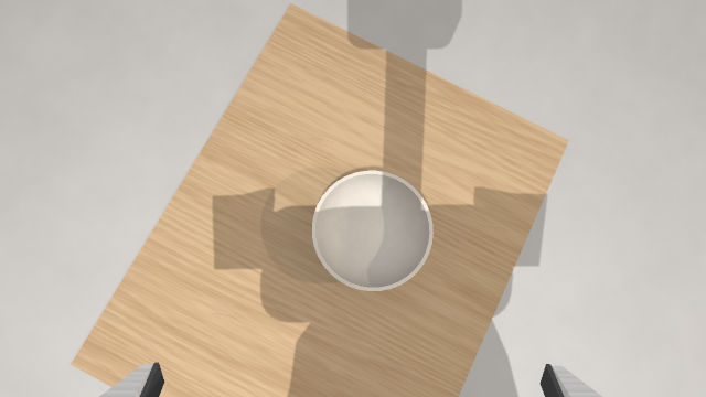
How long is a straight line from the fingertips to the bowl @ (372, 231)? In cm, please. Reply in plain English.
It's 27.3 cm.
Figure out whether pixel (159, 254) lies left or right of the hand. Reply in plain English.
It's left for pixel (159, 254).
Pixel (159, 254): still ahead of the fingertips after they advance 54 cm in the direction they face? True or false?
False
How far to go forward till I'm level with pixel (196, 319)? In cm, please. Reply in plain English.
That'd be 19.1 cm.
